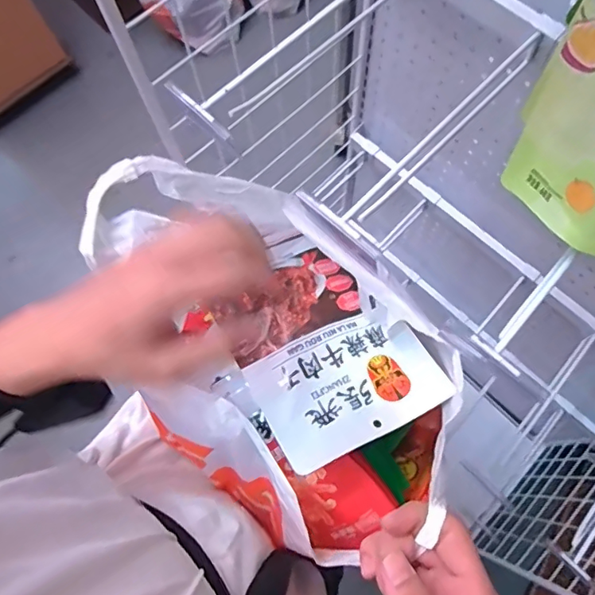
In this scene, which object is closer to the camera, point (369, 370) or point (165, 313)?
point (165, 313)

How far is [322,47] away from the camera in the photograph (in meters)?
0.601

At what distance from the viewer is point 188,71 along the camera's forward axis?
0.481m

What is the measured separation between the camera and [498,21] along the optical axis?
50.8 centimetres

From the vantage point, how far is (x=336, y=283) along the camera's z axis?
53.5cm

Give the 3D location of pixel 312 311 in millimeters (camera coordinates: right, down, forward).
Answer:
(15, 14, 509)

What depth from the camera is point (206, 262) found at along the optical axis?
28.6cm

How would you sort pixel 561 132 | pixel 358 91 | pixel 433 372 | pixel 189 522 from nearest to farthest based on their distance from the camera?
pixel 561 132 → pixel 189 522 → pixel 433 372 → pixel 358 91

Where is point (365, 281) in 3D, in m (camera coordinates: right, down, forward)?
(0.064, -0.015, 0.465)

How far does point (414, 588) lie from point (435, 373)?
255 millimetres

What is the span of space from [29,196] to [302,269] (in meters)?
1.730

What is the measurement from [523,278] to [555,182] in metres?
0.447

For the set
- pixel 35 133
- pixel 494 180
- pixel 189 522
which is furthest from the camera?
pixel 35 133

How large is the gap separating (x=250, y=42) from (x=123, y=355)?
362mm

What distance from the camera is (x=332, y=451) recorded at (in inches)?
16.94

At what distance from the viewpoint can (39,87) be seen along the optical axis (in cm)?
170.7

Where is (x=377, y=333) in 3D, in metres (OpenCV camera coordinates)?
(0.082, 0.037, 0.508)

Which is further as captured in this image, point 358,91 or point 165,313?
point 358,91

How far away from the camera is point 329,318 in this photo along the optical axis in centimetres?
50.7

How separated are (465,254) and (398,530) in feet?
2.290

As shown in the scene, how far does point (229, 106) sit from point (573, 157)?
0.391m

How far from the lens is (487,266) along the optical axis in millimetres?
866
